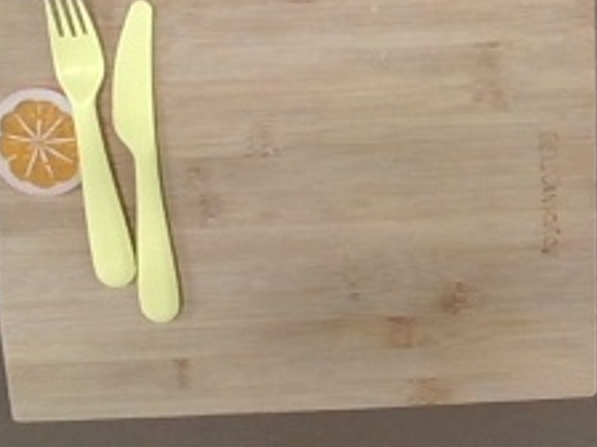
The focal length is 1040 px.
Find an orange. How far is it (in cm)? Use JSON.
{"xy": [27, 137], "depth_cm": 54.1}
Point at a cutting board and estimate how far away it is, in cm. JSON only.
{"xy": [377, 139], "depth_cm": 55.0}
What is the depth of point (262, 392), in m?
0.575
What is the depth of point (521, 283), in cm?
56.7
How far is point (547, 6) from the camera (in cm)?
53.9
